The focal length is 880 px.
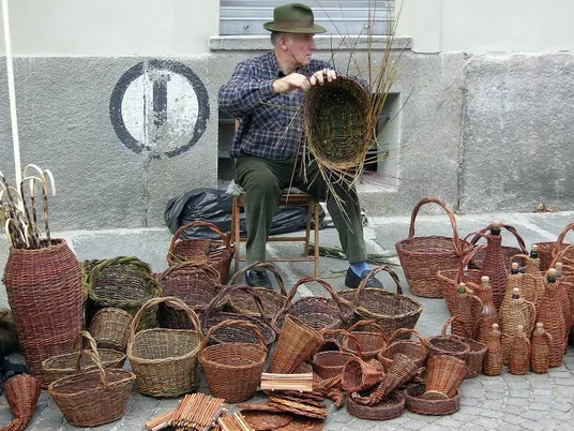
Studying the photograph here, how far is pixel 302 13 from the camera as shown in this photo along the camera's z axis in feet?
16.9

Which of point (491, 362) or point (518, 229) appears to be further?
point (518, 229)

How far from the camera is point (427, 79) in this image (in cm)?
660

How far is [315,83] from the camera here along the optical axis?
15.6 feet

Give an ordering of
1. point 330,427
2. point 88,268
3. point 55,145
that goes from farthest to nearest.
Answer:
point 55,145
point 88,268
point 330,427

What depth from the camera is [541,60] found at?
22.2ft

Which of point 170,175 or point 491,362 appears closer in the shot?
point 491,362

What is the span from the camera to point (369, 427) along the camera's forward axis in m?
3.77

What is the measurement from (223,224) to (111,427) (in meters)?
2.63

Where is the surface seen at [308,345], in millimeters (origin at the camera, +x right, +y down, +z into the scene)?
(100, 595, 4005)

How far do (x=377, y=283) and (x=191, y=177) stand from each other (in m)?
1.85

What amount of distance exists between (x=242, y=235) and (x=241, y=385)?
7.42 ft

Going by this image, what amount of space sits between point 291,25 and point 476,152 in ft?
7.40

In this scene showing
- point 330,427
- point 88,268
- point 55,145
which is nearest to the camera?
point 330,427

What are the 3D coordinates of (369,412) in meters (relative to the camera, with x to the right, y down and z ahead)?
(0.36, 0.85, 3.81)

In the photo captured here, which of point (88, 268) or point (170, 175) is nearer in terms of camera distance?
point (88, 268)

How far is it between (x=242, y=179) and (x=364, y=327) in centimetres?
136

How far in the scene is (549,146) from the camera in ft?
22.7

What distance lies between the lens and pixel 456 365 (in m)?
3.95

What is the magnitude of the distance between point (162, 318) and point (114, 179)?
203cm

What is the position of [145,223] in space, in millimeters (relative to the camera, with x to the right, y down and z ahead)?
(-1039, 59, 6418)

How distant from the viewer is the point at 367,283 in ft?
17.0

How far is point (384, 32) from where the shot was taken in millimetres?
6650
